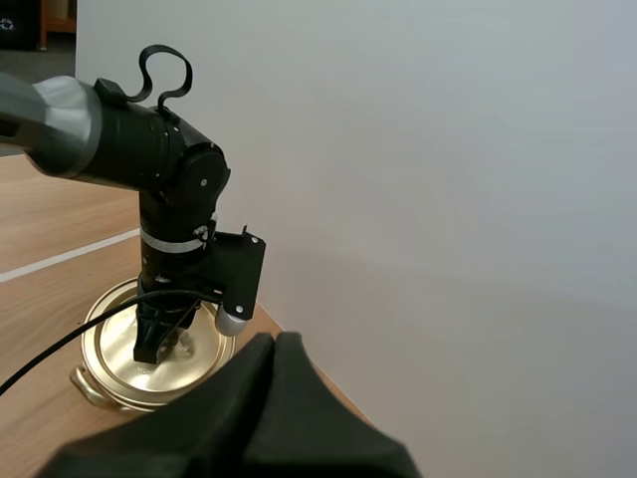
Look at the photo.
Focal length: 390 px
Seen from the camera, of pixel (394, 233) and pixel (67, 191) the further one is pixel (67, 191).
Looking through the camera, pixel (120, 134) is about 241 mm away.
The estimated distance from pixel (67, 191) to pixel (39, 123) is 495 mm.
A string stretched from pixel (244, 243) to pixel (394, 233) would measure 178 mm.
